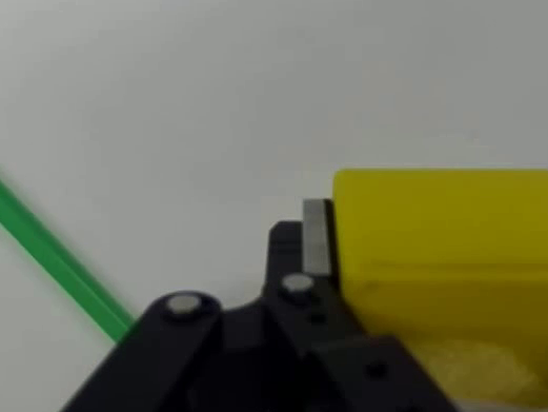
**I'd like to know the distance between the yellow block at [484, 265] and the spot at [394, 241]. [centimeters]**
approximately 1.7 centimeters

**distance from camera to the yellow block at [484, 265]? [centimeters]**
approximately 12.2 centimeters

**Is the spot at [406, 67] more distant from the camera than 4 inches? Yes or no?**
yes

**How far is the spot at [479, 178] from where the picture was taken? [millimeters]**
approximately 162 millimeters

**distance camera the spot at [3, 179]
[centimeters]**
approximately 21.7 centimeters

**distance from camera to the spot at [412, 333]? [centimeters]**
approximately 12.6 centimeters

